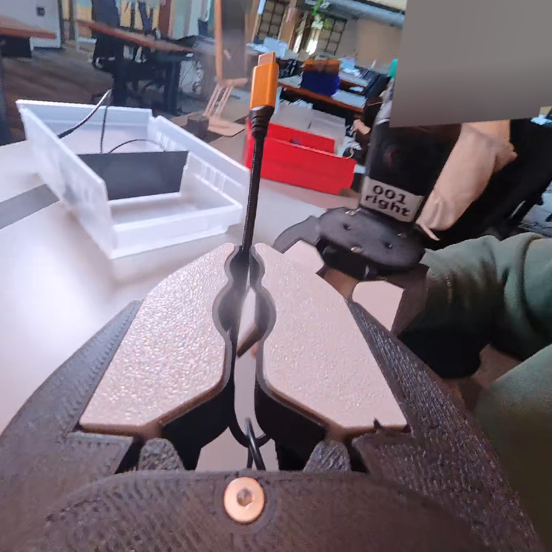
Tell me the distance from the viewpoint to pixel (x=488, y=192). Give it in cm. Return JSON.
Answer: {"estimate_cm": 106.4}
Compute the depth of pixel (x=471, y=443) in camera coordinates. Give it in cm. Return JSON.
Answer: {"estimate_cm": 6.6}
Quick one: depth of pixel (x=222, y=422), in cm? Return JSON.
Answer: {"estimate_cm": 7.6}
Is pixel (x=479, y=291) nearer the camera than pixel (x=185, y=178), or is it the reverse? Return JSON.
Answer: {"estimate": "pixel (x=479, y=291)"}
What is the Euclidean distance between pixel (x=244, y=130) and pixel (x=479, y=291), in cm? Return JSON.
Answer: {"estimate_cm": 110.0}
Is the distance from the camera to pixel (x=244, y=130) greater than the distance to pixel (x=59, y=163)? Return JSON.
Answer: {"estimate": true}
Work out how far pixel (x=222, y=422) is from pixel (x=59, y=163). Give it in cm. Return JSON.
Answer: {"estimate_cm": 45.5}
